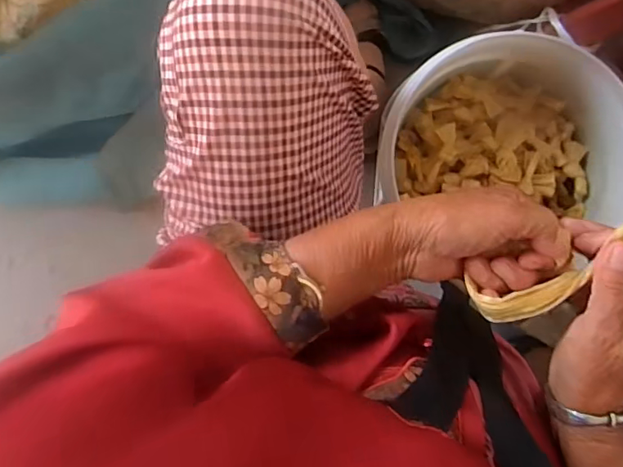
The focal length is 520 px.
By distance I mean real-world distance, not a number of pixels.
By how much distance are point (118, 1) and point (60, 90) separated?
123 millimetres

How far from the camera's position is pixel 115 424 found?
23.3 cm

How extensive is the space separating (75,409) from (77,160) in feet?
2.01

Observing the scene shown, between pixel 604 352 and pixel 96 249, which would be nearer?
pixel 604 352

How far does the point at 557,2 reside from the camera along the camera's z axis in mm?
556

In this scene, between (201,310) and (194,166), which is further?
(194,166)

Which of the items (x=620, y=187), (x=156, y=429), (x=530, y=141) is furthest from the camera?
(x=530, y=141)

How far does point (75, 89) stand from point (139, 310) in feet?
1.38

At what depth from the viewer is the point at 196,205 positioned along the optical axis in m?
0.38

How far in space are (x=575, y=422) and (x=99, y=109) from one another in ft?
2.04

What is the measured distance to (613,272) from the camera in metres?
0.31

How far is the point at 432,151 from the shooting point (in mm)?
621

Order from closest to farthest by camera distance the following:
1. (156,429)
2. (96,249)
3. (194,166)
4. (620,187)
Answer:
(156,429)
(194,166)
(620,187)
(96,249)

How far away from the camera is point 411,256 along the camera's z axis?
1.056 feet

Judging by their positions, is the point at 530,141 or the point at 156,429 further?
the point at 530,141

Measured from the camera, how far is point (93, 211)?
81.0cm

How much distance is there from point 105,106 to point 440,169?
1.412 feet

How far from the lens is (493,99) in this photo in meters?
0.61

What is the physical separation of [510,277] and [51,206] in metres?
0.70

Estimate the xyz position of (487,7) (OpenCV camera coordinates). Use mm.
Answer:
(211, -270, 586)

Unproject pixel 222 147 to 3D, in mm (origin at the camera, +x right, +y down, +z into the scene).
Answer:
(-56, -57, 343)

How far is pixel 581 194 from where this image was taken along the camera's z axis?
1.996ft

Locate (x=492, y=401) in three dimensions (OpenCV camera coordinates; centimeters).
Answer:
(11.7, 10.6, 33.7)
